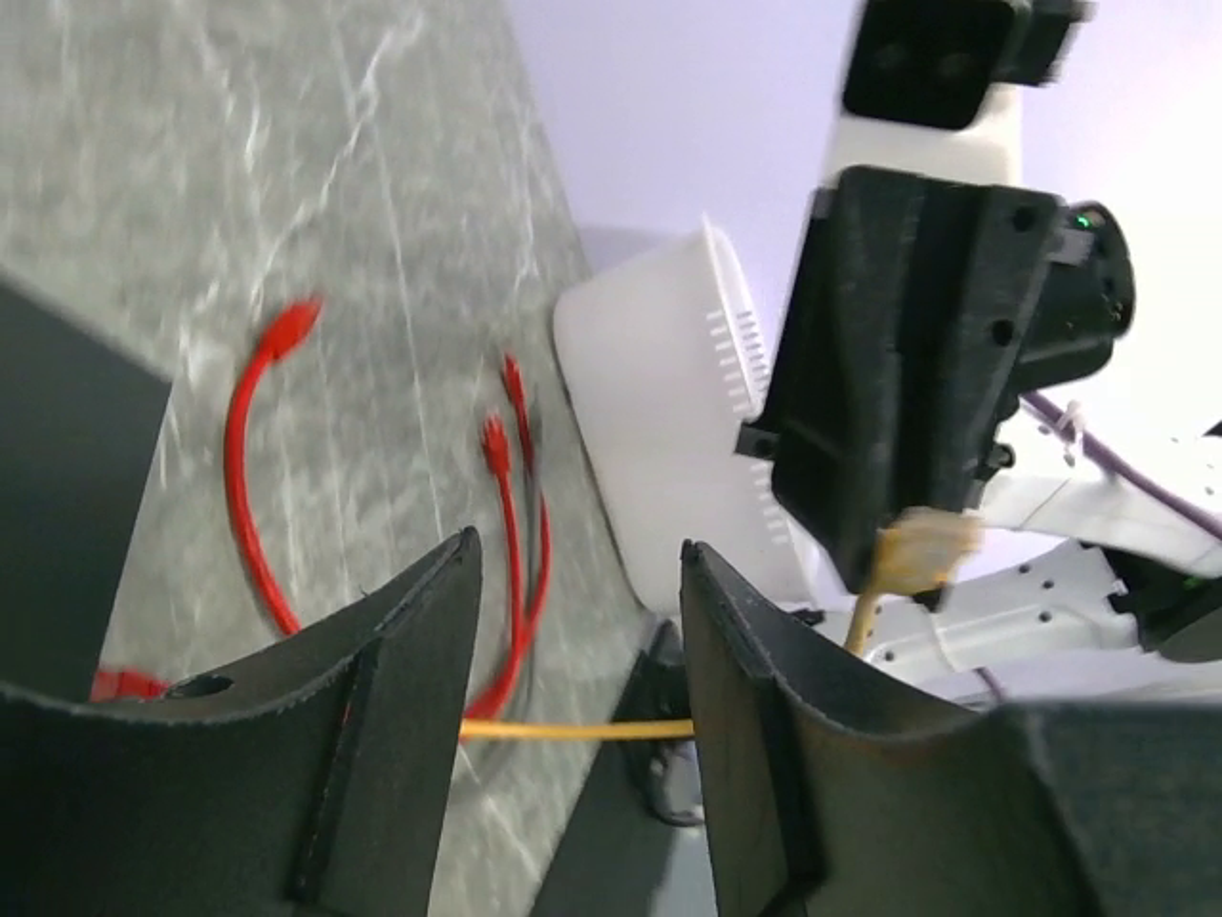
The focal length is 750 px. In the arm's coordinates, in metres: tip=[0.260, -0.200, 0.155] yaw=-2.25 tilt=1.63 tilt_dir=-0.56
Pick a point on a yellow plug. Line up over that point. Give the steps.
Yellow plug: pixel (925, 554)
Going straight down, the gripper lands at: (76, 697)
Gap right in the image ≈ 0.031 m
Gap up in the image ≈ 0.000 m
Image right, in the arm's axes = (cos(yaw), sin(yaw)) = (cos(-2.25), sin(-2.25)) = (-0.628, -0.778)
Image up, in the arm's axes = (-sin(yaw), cos(yaw)) = (0.778, -0.628)
Move = gap right * image right + gap up * image up = 0.031 * (-0.628, -0.778) + 0.000 * (0.778, -0.628) = (-0.019, -0.024) m
Target = tip + move = (0.260, -0.200) + (-0.019, -0.024) = (0.241, -0.224) m
Length of the move = sqrt((-0.019)^2 + (-0.024)^2) = 0.031 m
Already lined up (within 0.02 m)? 0.031 >= 0.02, so no
